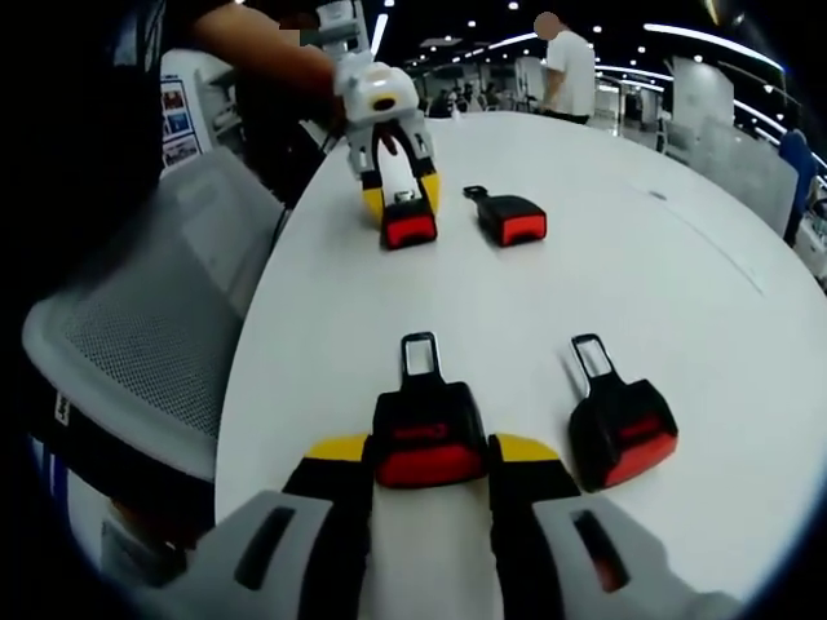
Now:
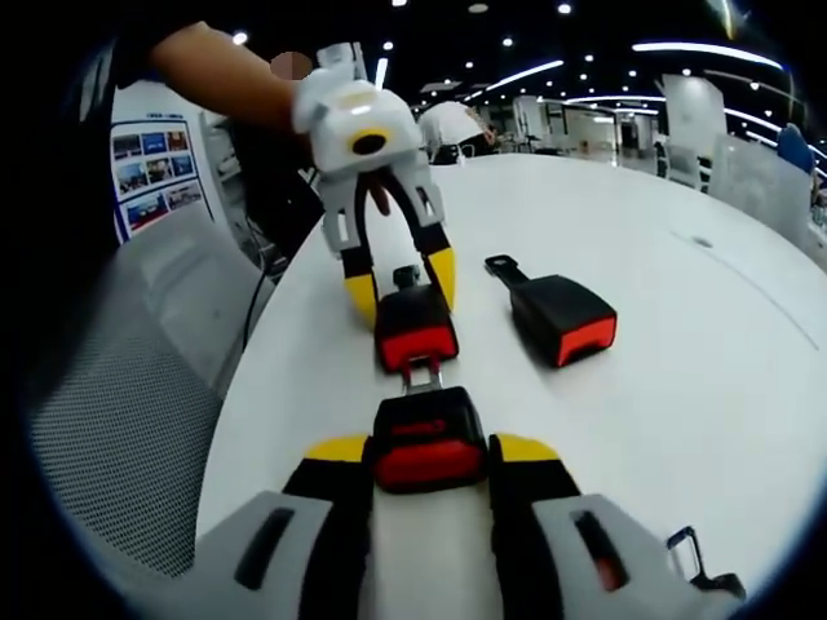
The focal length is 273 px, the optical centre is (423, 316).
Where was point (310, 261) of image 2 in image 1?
[322, 189]
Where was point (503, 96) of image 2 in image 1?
[505, 55]
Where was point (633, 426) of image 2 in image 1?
[557, 283]
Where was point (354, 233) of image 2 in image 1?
[370, 161]
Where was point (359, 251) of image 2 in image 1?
[374, 173]
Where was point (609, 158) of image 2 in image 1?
[610, 126]
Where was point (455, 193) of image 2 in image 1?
[447, 141]
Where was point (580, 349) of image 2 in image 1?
[519, 235]
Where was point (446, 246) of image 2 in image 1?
[433, 172]
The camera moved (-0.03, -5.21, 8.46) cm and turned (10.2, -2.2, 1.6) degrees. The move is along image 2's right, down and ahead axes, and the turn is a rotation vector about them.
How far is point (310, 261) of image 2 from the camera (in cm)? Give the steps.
Match in image 1: (322, 189)
Lens distortion: too large to triangulate
Estimated depth ≈ 40.8 cm
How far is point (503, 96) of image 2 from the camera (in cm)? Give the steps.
Match in image 1: (505, 55)
Lens distortion: too large to triangulate
Estimated depth ≈ 435.8 cm
